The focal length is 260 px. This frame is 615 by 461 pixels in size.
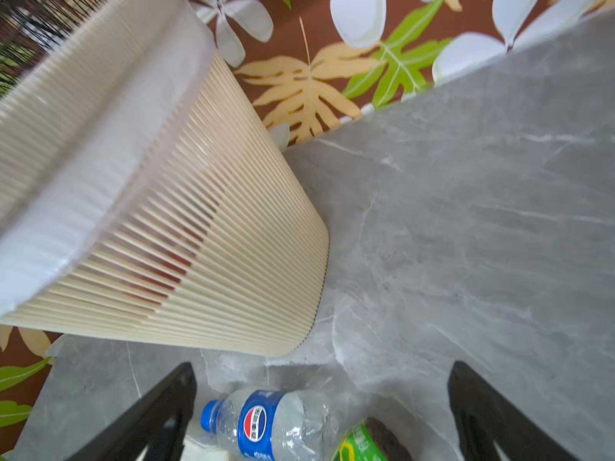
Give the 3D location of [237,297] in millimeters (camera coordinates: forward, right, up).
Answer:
(215, -57, -51)

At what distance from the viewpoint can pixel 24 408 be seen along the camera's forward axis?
0.55m

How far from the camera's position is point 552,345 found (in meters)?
0.21

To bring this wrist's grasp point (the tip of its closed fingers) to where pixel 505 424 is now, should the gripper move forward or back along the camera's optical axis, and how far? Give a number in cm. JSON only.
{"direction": "back", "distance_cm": 3.4}

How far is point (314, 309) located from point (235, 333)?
0.12 meters

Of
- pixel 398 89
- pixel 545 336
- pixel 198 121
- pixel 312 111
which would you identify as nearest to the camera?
pixel 198 121

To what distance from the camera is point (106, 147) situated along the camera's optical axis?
0.409 feet

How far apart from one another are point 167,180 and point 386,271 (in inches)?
9.96

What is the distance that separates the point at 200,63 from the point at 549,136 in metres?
0.38

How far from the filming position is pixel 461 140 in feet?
1.15

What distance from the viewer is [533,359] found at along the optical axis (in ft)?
0.71

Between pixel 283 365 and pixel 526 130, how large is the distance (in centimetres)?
41.1

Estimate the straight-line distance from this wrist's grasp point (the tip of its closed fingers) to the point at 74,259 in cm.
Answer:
12.1

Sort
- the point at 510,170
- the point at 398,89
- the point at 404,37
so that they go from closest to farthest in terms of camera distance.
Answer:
the point at 510,170
the point at 404,37
the point at 398,89

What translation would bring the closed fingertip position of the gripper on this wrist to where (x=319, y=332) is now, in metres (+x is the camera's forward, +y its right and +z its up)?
(0.227, 0.012, -0.068)

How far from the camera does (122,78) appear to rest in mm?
129

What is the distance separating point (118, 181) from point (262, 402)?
231 millimetres

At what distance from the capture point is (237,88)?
219 mm

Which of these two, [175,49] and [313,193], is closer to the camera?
[175,49]

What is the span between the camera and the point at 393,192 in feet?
1.20

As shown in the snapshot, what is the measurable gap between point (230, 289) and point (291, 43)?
0.38 meters

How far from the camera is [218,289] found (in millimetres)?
197

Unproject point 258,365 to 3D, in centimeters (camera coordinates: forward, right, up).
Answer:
(34.1, -6.4, -16.4)

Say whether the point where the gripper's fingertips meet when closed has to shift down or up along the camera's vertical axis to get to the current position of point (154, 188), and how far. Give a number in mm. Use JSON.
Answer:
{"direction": "up", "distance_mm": 72}

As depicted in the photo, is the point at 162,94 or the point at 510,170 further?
the point at 510,170

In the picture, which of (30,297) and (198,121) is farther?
(198,121)

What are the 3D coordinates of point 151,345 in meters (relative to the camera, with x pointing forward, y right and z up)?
(0.455, -0.266, -0.183)
